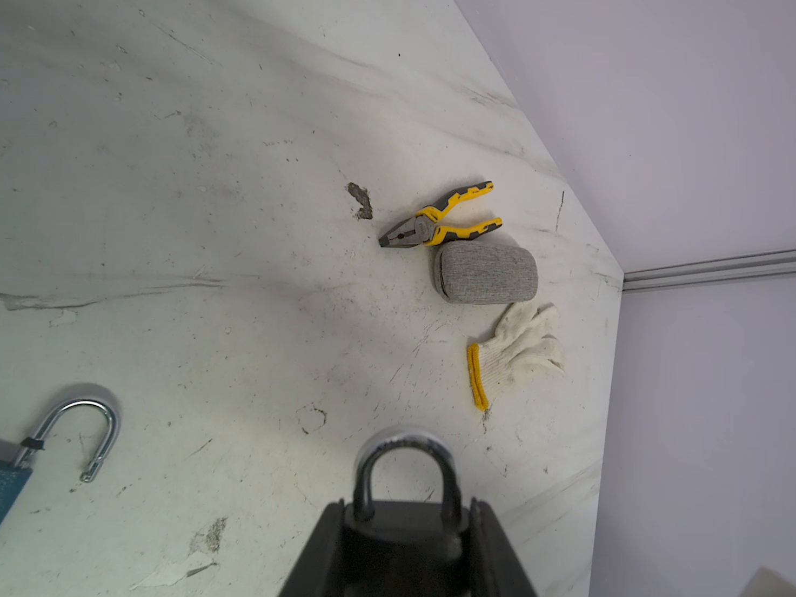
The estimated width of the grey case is 57 millimeters.
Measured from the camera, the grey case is 358 millimeters away.
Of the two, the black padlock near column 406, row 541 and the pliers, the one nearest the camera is the black padlock.
